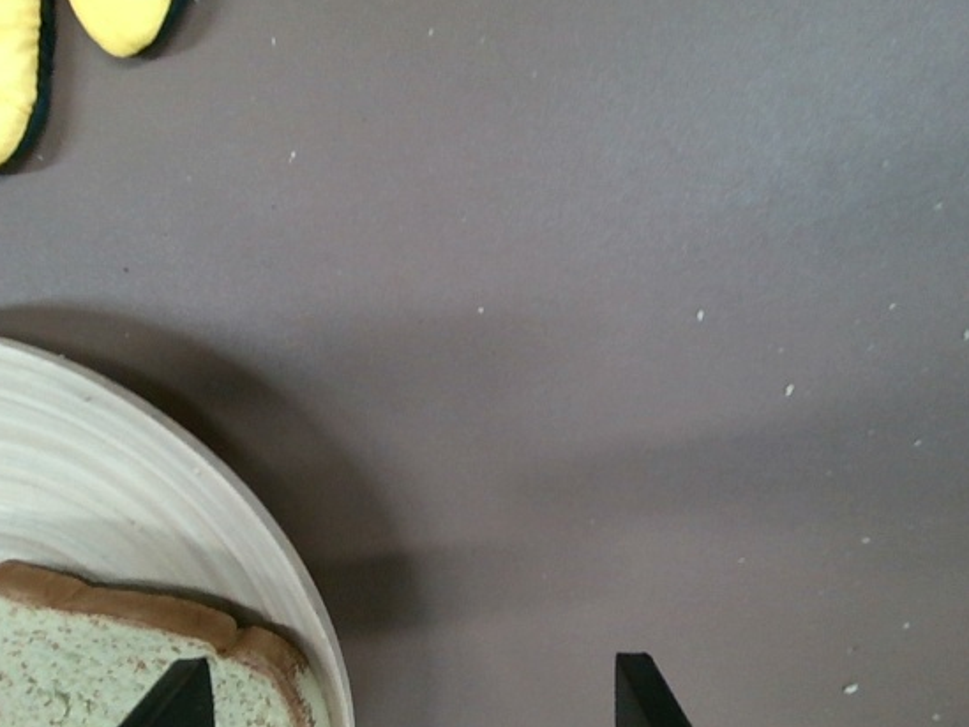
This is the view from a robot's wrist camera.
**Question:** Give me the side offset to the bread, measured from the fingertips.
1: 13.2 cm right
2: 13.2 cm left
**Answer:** 2: 13.2 cm left

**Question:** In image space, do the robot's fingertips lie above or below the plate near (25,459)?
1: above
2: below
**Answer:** 2: below

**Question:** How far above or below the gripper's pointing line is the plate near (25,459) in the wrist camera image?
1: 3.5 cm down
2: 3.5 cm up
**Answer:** 2: 3.5 cm up

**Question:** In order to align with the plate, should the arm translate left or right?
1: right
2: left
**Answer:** 2: left

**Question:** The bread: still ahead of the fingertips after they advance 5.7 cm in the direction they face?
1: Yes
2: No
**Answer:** 1: Yes

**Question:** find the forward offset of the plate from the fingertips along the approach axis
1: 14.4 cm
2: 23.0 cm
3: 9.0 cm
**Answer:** 3: 9.0 cm

